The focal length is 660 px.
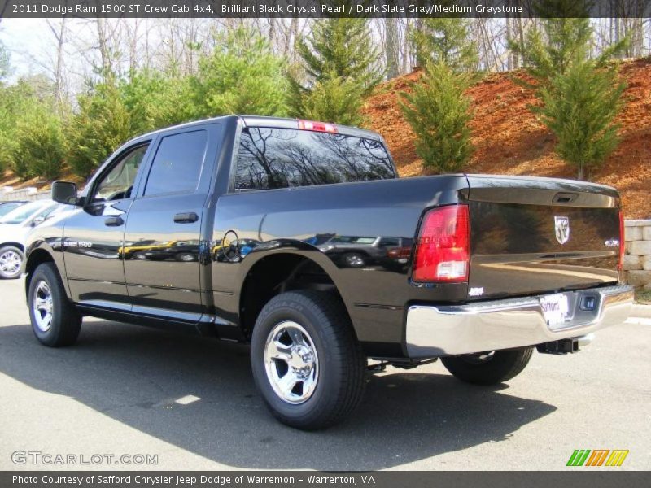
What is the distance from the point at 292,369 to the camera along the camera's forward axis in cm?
404

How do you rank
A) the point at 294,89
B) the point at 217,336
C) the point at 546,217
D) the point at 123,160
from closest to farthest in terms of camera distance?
the point at 546,217
the point at 217,336
the point at 123,160
the point at 294,89

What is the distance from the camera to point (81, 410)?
4.54 m

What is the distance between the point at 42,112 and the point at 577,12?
2903 centimetres

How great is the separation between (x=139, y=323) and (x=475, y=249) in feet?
9.85

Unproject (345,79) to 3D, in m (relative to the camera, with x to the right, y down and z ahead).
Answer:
(0.58, -4.80, 19.25)

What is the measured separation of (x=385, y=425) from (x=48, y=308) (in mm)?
3852

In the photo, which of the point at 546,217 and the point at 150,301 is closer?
the point at 546,217

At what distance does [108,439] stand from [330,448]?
4.43ft

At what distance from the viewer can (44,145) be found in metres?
33.0

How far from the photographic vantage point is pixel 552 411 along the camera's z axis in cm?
450

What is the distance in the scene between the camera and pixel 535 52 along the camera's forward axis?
14.8 meters

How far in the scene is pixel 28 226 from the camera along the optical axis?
1384 centimetres

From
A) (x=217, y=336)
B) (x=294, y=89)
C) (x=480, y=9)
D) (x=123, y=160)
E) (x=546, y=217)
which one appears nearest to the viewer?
(x=546, y=217)

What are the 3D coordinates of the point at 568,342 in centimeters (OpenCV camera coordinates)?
(143, 58, 388)

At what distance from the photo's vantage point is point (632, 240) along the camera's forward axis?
9172 millimetres

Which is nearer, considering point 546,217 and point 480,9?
point 546,217

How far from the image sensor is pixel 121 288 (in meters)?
5.36

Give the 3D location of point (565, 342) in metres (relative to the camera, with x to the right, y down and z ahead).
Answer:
(1.42, 0.58, 3.89)

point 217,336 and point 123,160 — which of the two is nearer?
point 217,336

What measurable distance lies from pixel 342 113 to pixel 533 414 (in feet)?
46.2

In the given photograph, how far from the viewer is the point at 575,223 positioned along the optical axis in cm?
401

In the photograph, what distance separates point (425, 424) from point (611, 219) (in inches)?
71.0
